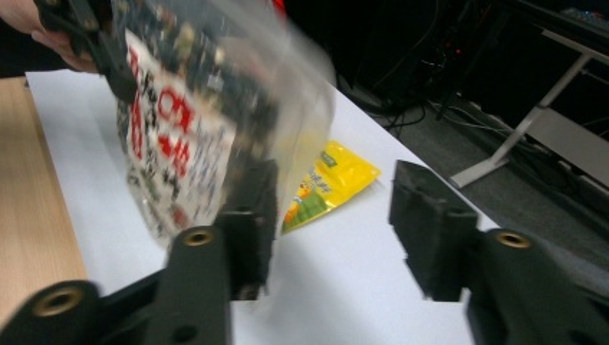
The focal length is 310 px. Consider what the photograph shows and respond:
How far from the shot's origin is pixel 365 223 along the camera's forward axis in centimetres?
42.2

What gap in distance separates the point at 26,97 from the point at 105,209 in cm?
28.2

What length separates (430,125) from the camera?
6.078ft

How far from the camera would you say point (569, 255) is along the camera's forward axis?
4.475ft

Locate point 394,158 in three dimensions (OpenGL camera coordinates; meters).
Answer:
(0.154, 0.022, -0.533)

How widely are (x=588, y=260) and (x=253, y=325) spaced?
168.7 centimetres

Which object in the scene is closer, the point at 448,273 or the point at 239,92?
the point at 448,273

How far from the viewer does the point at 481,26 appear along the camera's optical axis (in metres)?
1.749

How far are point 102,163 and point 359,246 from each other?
0.347 meters

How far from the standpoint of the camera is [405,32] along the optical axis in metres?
1.485

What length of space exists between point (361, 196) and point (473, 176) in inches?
52.81

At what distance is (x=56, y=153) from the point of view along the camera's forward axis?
39.8 centimetres

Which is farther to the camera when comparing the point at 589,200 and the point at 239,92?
the point at 589,200

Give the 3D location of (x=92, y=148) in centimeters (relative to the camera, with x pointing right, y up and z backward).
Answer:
(-28.2, 3.1, -41.5)

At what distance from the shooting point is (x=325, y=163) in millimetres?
468

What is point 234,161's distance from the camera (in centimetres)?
15.7

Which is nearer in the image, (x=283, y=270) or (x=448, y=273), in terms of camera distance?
(x=448, y=273)

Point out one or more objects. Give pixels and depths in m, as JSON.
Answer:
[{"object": "bag", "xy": [208, 121], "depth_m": 0.156}]
